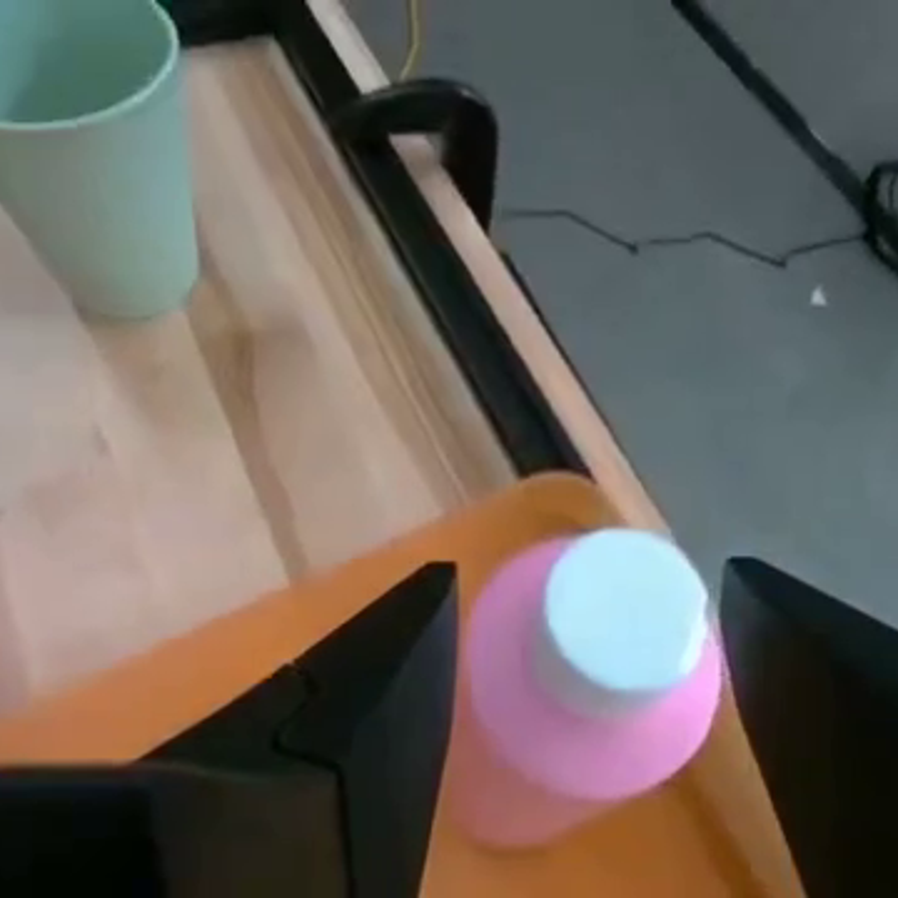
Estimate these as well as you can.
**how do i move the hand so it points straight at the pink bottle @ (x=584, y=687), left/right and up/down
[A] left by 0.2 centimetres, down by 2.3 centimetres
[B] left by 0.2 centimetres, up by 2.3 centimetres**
A

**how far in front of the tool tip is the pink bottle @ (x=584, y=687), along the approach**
0.8 centimetres

